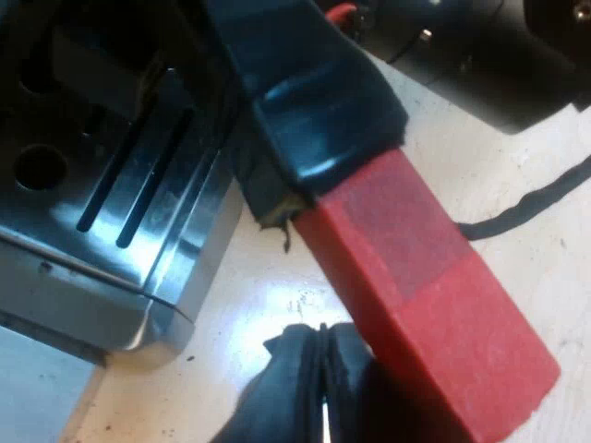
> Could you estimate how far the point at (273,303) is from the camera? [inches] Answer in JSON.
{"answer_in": 11.1}
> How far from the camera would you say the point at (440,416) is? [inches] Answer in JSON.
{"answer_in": 3.2}
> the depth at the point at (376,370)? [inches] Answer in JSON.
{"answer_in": 3.6}
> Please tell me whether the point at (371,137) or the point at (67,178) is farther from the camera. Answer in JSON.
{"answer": "point at (67,178)"}
